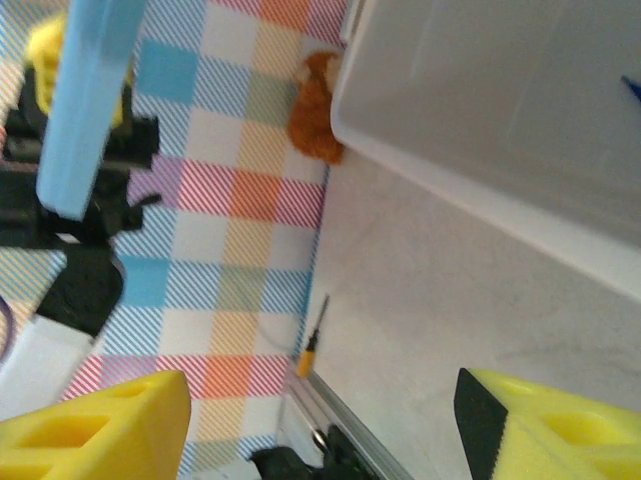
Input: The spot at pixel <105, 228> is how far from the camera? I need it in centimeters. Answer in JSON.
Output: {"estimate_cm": 35.2}
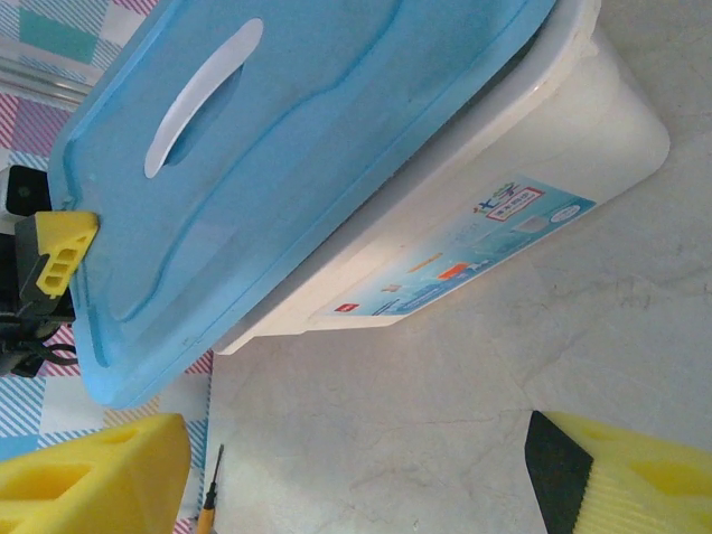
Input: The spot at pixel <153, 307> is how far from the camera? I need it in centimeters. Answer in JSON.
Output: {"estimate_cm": 24.1}
